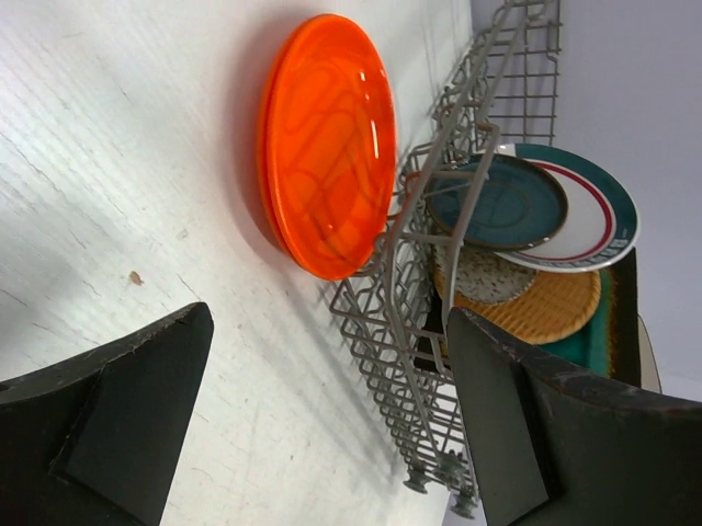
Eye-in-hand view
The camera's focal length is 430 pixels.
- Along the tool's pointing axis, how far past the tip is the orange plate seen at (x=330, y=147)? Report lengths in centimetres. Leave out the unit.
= 14.8
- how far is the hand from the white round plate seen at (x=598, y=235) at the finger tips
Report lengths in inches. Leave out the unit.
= 16.3
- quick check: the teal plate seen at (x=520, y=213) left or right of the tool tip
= right
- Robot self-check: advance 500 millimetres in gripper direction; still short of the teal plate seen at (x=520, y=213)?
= No
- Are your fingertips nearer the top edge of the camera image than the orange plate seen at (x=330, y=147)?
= No
